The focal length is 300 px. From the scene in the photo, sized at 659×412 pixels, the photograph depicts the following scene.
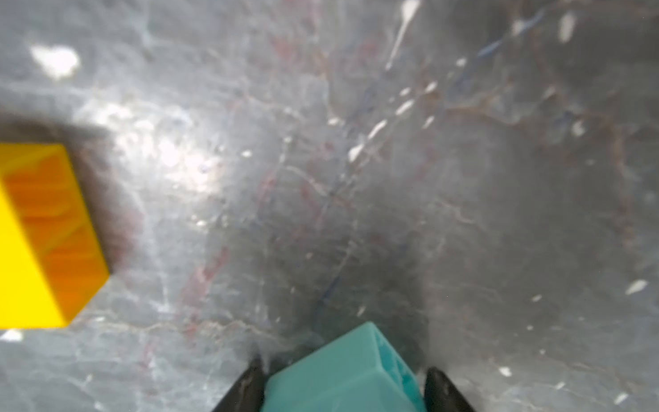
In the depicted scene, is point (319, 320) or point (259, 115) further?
point (319, 320)

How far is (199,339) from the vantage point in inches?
3.46

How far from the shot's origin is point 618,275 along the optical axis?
8.5 centimetres

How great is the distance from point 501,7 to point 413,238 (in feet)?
0.16

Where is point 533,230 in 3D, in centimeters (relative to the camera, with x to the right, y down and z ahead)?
(5.5, 0.6, 7.7)

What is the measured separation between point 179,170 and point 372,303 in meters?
0.06

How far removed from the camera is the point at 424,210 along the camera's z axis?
0.07m

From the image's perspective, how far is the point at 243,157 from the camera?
0.07 meters

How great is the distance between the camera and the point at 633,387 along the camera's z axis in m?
0.11

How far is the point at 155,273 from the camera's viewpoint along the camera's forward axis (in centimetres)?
7.8

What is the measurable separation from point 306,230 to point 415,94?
38 mm

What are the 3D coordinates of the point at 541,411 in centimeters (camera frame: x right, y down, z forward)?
(8.5, 7.7, 11.4)

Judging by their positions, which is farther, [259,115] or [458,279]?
[458,279]

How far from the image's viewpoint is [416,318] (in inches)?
3.48

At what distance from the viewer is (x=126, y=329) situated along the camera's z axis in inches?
3.35

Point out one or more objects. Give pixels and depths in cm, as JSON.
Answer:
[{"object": "scratched grey floor", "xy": [514, 185], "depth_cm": 7.1}, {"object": "skewed teal brick", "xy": [333, 411], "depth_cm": 8.2}]
